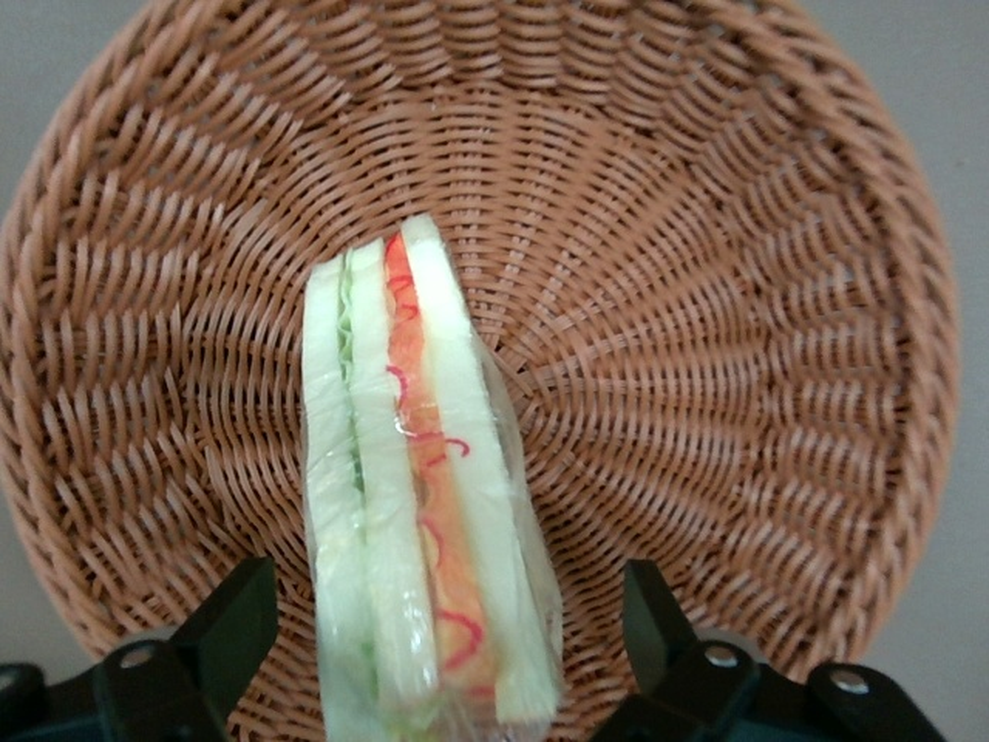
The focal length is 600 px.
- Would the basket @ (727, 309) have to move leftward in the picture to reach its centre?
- Yes.
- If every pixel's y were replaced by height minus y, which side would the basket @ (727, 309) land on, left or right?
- Right.
